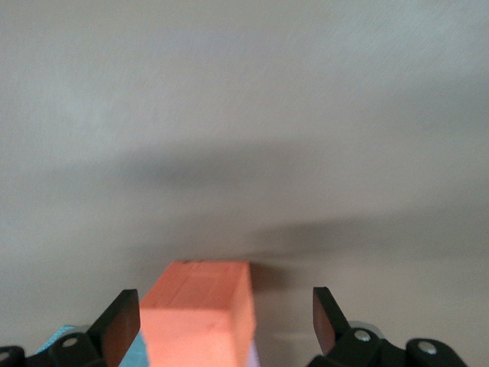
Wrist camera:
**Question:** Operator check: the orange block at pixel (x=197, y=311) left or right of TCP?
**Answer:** Left.

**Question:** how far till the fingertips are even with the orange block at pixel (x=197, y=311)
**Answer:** 0.5 centimetres.

